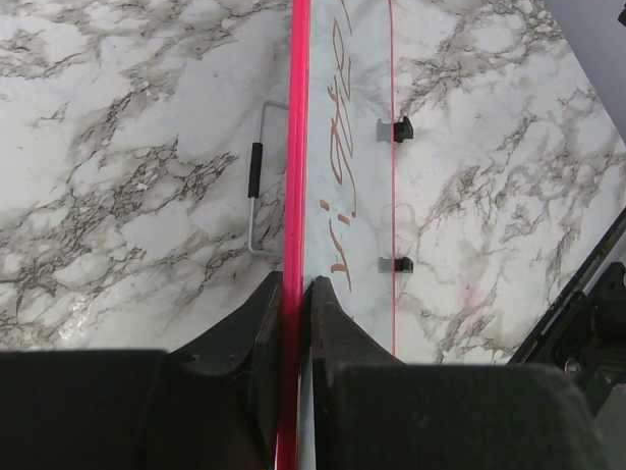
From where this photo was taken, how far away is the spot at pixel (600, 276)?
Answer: About 56.8 cm.
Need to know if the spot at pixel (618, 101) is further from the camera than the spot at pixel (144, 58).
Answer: Yes
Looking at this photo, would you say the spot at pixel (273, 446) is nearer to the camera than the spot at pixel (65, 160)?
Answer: Yes
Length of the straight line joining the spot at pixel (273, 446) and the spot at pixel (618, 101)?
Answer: Estimated: 76.8 cm.
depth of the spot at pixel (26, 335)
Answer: Close to 29.8 cm.
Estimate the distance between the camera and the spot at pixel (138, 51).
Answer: 35.8 cm, roughly.
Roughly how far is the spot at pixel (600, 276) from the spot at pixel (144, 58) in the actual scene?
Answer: Approximately 64.3 cm.
